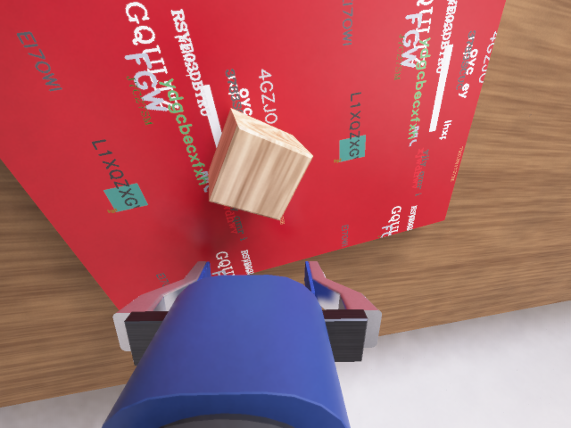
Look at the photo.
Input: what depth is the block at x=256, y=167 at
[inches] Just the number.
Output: 4
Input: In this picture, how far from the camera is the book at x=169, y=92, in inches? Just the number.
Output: 4
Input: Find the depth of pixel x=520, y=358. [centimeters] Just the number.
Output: 53
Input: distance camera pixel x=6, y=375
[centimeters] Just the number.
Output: 17
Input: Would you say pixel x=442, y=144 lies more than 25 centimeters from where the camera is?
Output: no
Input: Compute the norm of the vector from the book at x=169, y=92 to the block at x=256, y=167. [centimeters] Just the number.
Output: 5
